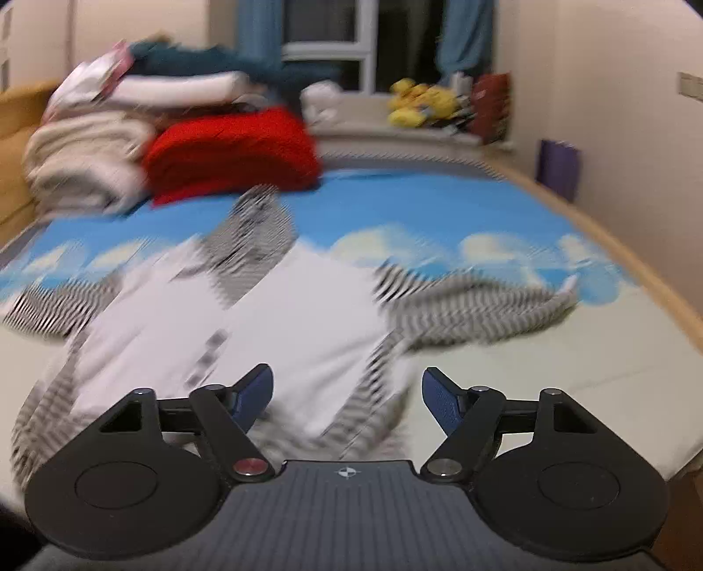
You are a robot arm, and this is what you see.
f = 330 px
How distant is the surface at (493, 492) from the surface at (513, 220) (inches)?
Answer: I'd say 38.8 in.
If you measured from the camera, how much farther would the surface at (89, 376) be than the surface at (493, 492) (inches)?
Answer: About 13.1 in.
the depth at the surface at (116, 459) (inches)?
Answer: 1.9 in.
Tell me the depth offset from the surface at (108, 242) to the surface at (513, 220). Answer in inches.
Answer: 6.1 in.
